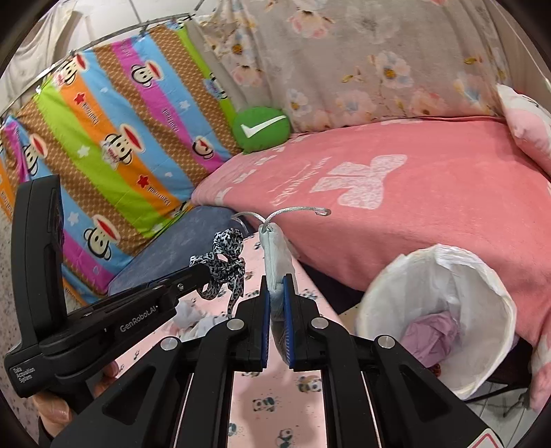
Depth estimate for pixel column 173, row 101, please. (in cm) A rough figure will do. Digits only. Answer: 89
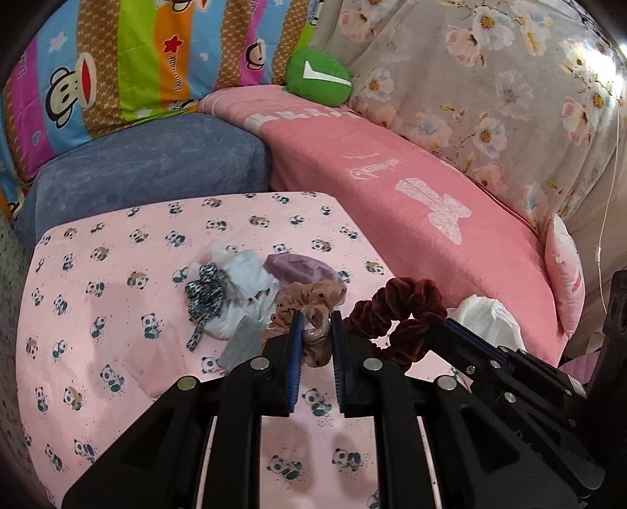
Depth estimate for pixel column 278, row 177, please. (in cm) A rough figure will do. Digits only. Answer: 72
